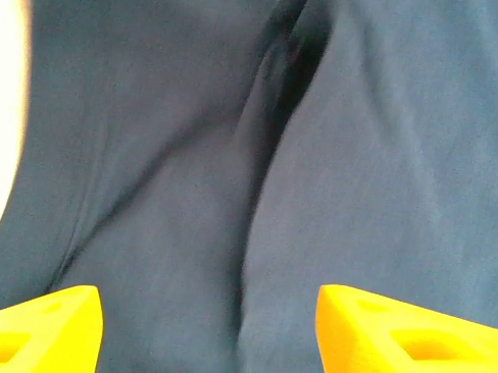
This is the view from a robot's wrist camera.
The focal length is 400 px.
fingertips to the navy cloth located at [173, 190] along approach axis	6 cm
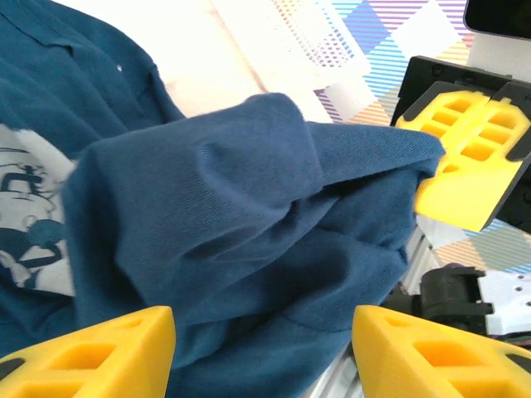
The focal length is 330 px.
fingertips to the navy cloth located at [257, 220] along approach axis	2 cm
